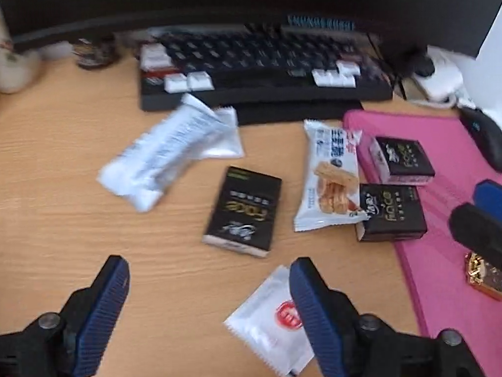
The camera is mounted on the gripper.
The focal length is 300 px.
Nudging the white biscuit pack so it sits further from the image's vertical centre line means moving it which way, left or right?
right
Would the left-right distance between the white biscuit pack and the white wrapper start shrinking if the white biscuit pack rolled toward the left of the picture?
yes
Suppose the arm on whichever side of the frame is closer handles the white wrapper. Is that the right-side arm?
no
